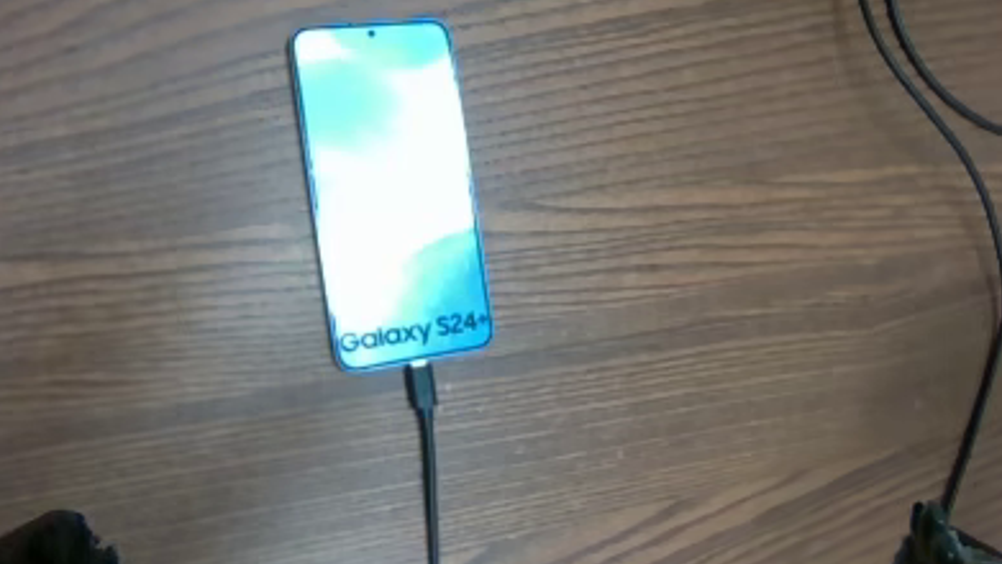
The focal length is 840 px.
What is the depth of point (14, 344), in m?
0.34
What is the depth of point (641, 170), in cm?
43.7
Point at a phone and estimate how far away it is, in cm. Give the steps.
Position in the image: (377, 75)
Edges: (367, 25), (416, 360)
Span in pixels = sqrt((416 - 367)^2 + (360 - 25)^2) = 339 px
Actual span ≈ 15.6 cm
Depth = focal length * actual span / span in pixels = 840 * 15.6 / 339 = 38.7 cm
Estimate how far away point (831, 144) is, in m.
0.48
